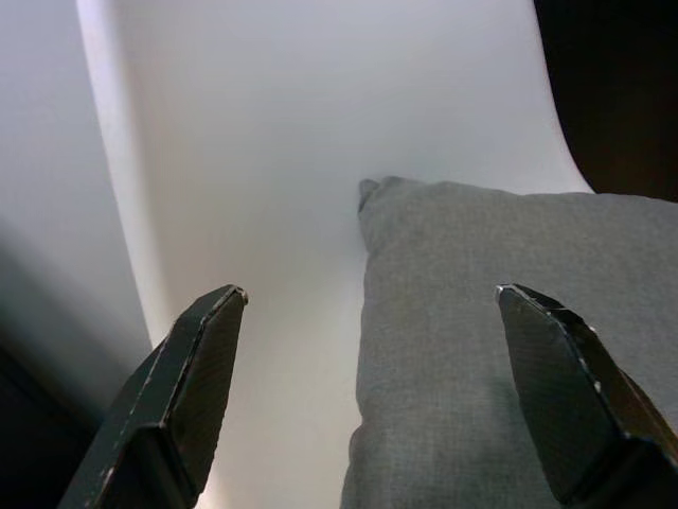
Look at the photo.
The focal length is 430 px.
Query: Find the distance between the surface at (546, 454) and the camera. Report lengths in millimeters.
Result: The surface at (546, 454) sits about 86 millimeters away.
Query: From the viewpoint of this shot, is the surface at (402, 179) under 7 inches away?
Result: No
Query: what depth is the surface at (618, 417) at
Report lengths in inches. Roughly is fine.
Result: 3 inches.
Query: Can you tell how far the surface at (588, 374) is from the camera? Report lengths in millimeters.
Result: Roughly 75 millimeters from the viewpoint.
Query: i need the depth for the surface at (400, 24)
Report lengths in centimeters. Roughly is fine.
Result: Depth: 33 centimeters.
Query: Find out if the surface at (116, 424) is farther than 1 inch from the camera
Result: Yes
